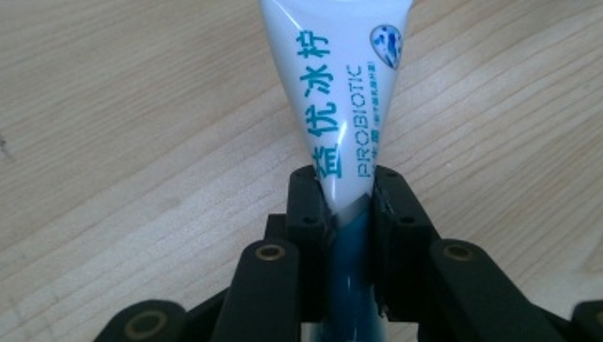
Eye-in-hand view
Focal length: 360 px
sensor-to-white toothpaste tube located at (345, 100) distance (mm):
85
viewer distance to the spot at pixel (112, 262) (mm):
147
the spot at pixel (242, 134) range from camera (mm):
153
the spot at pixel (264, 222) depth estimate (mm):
147
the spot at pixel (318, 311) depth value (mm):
81
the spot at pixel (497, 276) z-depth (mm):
64
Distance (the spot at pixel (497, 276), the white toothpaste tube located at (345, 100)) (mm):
48
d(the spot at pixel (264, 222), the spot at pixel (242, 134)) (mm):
38
